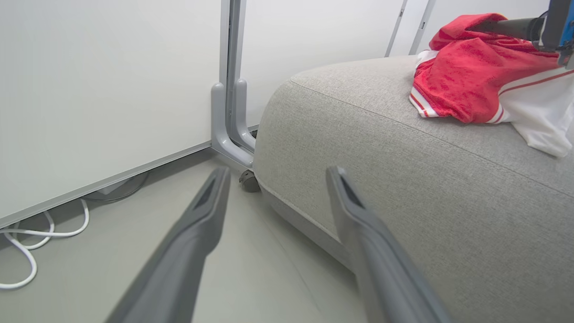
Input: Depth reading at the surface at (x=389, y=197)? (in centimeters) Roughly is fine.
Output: 35 cm
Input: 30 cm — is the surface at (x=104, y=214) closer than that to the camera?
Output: no
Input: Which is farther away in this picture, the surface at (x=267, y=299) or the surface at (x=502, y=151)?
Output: the surface at (x=267, y=299)
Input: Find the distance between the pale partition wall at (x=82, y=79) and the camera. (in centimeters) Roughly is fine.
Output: 42 cm
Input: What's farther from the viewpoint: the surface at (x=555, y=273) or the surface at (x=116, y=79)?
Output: the surface at (x=116, y=79)
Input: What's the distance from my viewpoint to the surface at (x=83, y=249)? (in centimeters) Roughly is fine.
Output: 48 cm
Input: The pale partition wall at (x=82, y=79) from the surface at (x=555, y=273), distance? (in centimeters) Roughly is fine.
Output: 69 cm
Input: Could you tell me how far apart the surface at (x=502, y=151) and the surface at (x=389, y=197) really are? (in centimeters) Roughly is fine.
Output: 14 cm
